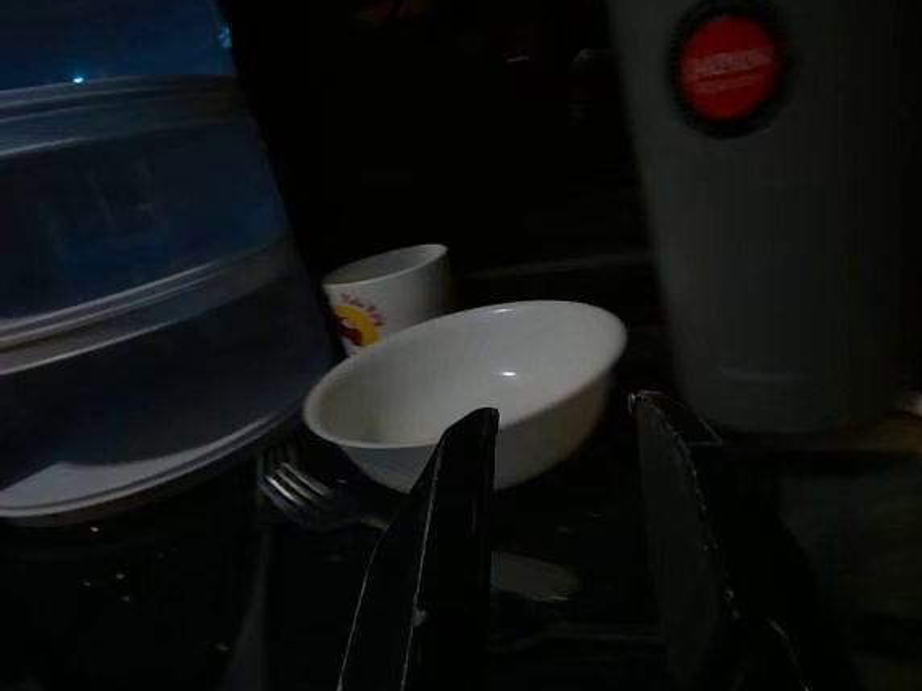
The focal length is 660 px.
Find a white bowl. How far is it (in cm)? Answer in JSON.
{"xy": [532, 359], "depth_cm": 35.9}
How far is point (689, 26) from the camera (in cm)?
24.2
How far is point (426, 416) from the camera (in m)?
0.356
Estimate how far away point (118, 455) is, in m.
0.388
